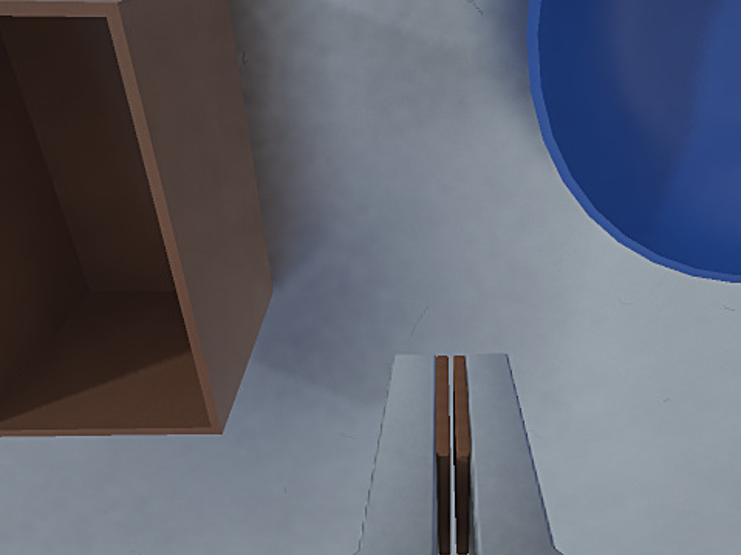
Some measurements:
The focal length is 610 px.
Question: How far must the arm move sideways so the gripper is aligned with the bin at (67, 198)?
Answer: Left: 13.6 cm.

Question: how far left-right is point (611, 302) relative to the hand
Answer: Right: 7.1 cm.

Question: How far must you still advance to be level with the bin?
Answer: About 12.8 cm.

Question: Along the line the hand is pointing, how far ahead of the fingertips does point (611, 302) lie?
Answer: About 13.7 cm.

